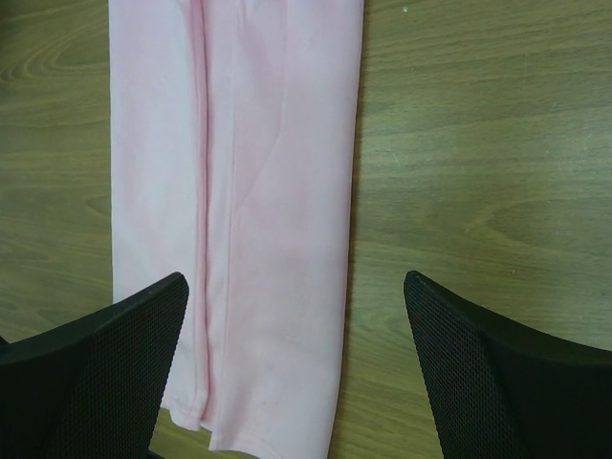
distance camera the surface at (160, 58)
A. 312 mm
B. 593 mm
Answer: A
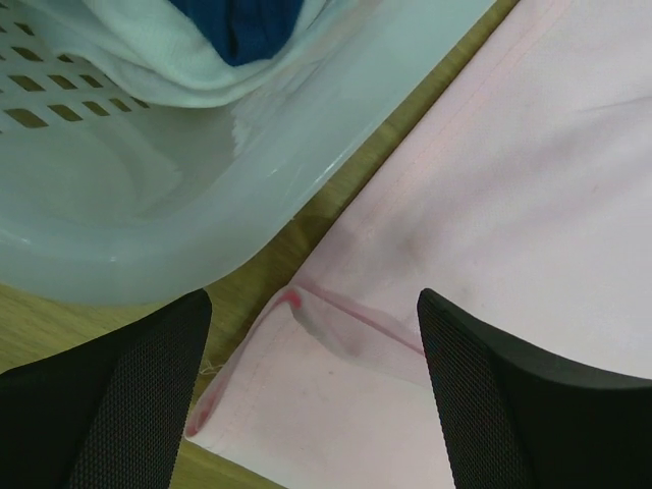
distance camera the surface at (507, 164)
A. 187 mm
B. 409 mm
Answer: A
